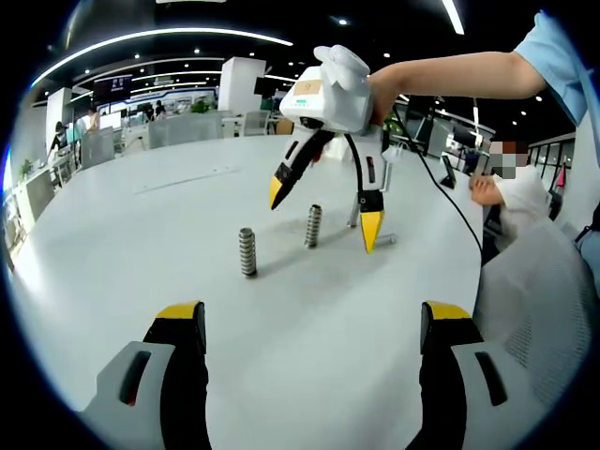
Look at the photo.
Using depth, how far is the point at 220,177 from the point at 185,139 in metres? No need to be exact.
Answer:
About 0.70 meters
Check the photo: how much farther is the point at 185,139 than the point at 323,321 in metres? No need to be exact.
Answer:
About 0.70 meters
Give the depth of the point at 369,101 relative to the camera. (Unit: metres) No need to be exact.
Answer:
About 0.14 meters
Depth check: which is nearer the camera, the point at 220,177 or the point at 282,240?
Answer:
The point at 282,240
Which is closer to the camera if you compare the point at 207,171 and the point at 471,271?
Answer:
The point at 471,271
